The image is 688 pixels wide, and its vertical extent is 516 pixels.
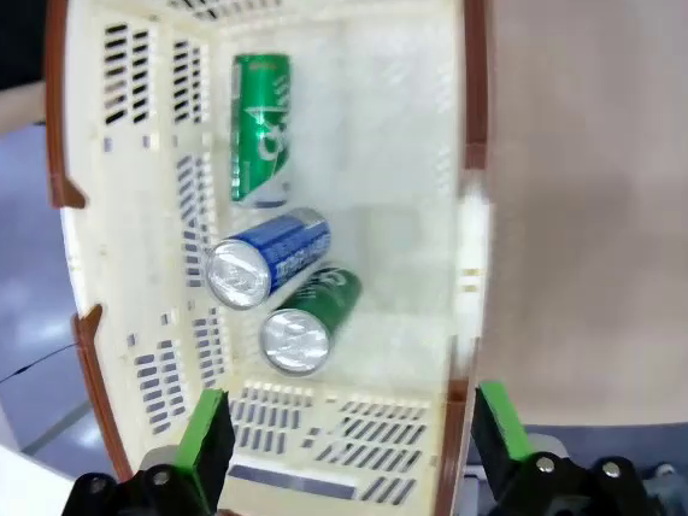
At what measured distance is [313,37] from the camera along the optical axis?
14.20 inches

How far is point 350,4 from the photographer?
1.041 feet

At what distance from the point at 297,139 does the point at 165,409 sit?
0.878 feet

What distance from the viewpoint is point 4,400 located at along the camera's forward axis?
2191 mm

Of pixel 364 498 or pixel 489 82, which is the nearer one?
pixel 489 82

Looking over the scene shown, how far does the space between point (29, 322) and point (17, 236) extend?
462 millimetres

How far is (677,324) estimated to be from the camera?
1.105 ft

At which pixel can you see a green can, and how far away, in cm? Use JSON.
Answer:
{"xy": [260, 125], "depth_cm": 34.6}

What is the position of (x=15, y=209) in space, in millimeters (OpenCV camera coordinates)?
(-1599, -255, 1694)

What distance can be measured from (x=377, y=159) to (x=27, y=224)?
2.031m

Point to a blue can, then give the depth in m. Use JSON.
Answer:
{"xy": [266, 259], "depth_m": 0.288}

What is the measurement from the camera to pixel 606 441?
1.231 metres

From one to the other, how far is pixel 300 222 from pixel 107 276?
160 millimetres

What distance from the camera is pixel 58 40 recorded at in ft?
0.676

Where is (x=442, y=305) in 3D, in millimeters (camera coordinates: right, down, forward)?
(91, 43, 393)

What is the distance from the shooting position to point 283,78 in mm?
351

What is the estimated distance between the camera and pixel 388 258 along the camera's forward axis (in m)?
0.397

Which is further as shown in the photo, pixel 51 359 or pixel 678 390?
pixel 51 359
